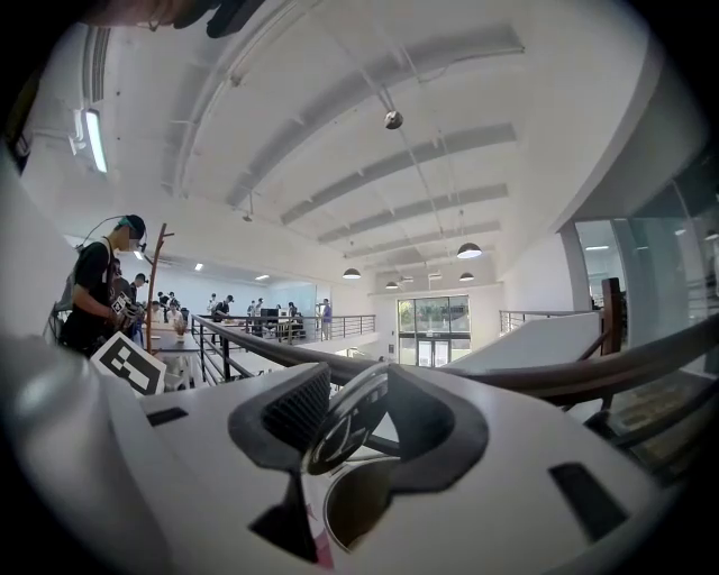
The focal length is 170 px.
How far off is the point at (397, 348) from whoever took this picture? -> 6.04 m
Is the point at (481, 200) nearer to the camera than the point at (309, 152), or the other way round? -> the point at (309, 152)
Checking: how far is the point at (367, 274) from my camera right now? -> 6.86 m
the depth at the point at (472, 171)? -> 2.58 m
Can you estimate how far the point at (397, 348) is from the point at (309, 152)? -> 6.35 m
